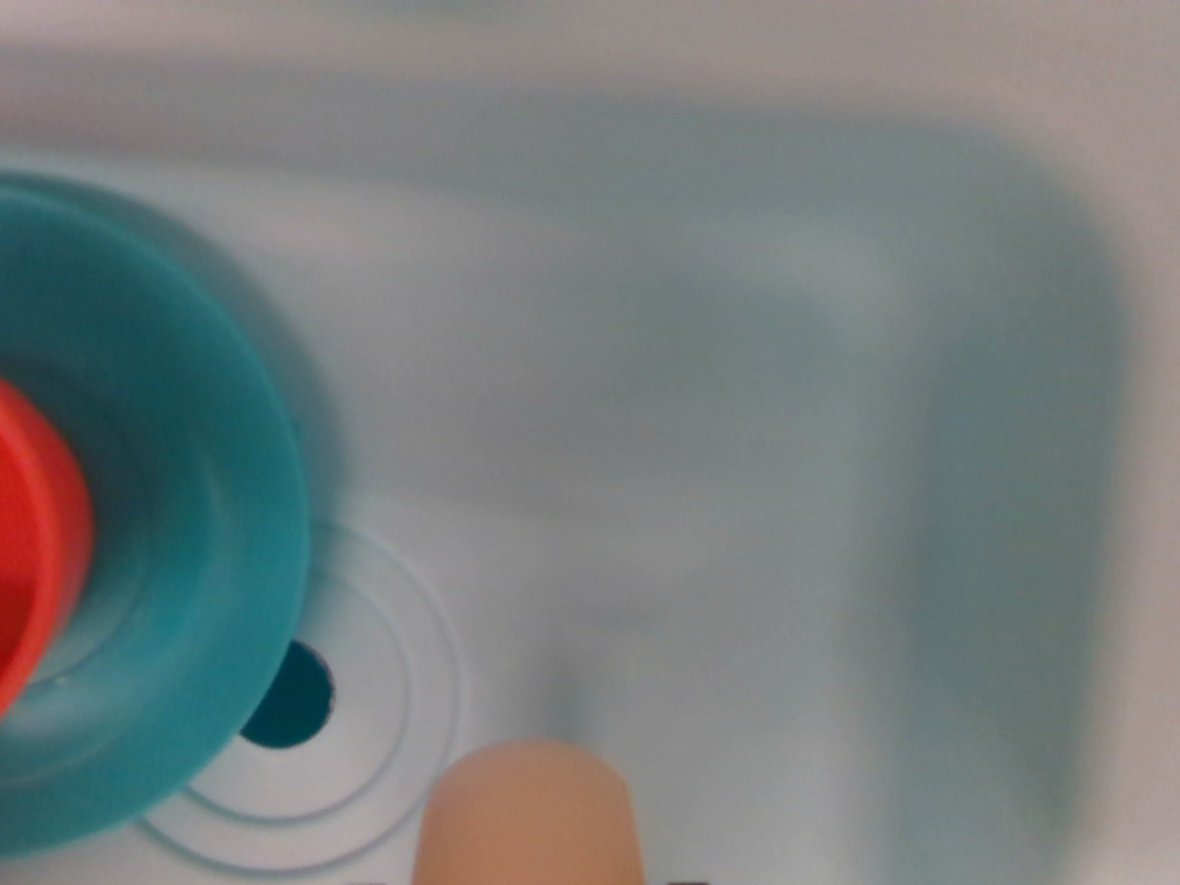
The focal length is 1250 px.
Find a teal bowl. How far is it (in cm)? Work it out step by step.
Pixel: (39, 277)
Edge pixels: (89, 189), (89, 832)
Apparent span = 832 - 189 = 643 px
True span ~ 9.6 cm
Depth = focal length * true span / apparent span = 1250 * 9.6 / 643 = 18.7 cm
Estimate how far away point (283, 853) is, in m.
0.203
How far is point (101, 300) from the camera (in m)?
0.183
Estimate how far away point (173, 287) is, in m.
0.182
